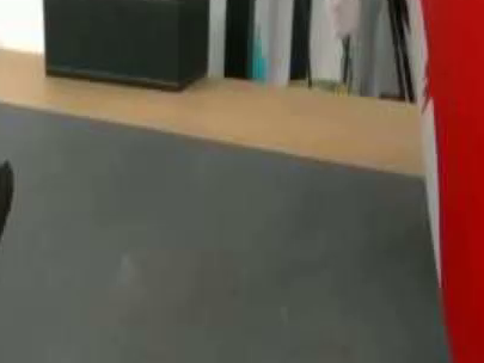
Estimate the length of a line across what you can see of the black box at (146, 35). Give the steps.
Physical size ≈ 22.5 cm
Edges: (43, 29), (208, 39)
Size in pixels = √((208 − 43)² + (39 − 29)²) = 165 px
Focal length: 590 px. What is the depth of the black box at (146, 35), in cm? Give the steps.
Depth = focal length × physical size ÷ size in pixels = 590 × 22.5 ÷ 165 = 80.5 cm
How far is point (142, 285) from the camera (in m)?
0.36
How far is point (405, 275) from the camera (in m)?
0.38
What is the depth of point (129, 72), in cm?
77.6
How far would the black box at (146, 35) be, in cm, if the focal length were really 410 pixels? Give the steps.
Depth = focal length × physical size ÷ size in pixels = 410 × 22.5 ÷ 165 = 55.9 cm
